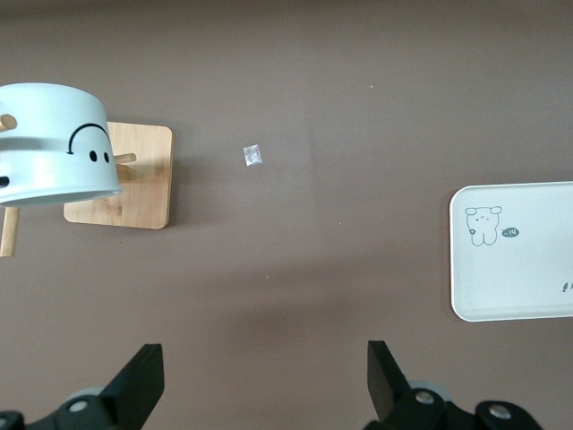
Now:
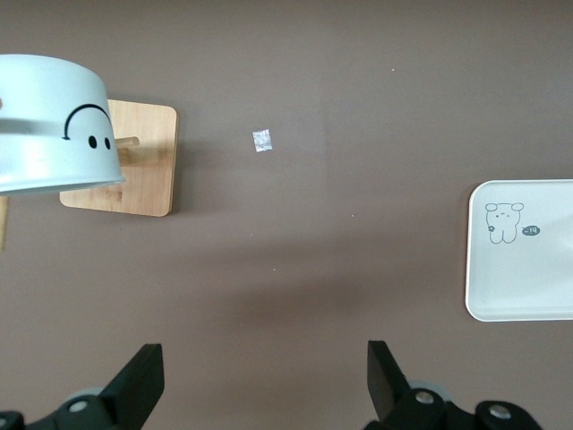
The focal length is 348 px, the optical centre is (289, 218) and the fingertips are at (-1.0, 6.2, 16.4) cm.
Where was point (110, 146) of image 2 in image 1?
[109, 160]
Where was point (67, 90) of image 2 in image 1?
[71, 111]
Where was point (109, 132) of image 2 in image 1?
[108, 147]
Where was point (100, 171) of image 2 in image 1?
[100, 181]
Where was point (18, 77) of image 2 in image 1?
[29, 102]
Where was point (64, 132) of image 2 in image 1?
[68, 147]
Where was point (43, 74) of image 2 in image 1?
[51, 99]
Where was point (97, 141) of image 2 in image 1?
[97, 155]
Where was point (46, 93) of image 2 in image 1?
[53, 115]
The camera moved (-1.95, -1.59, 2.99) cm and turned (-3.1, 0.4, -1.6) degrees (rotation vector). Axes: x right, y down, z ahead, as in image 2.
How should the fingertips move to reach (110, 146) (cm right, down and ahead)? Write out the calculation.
Match in image 1: (109, 160)
Lens distortion: small
Corrected for the turn = (109, 160) rotated by (3.1, -0.4, 1.6) degrees = (106, 135)
Parallax in y = 135 - 146 = -11 px
Pixels from centre = 135 - 218 = -83 px
Depth = (focal length * move down - pixels from centre * move ahead) / parallax = (348 * (-1.59) - (-83) * 2.99) / (-11) = (-553.32 - (-248.17)) / (-11) = -305.15 / (-11) = 27.7 cm
Right of the camera ~ -14.4 cm
Down from the camera ~ -5.8 cm
Offset = (right, down, depth) - fingertips = (-14.4, -5.8, 27.7) - (-1.0, 6.2, 16.4) = (-13.4, -12.0, 11.3) cm
Between the fingers? no
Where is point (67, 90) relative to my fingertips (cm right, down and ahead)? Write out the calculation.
Match in image 1: (71, 111)
Lens distortion: small
Corrected for the turn = (71, 111) rotated by (3.1, -0.4, 1.6) degrees = (67, 83)
Parallax in y = 83 - 90 = -7 px, too small to triangulate
Depth by eye ~ 24.0 cm
Right of the camera ~ -15.5 cm
Down from the camera ~ -9.0 cm
Offset = (right, down, depth) - fingertips = (-15.5, -9.0, 24.0) - (-1.0, 6.2, 16.4) = (-14.5, -15.2, 7.6) cm
Between the fingers? no
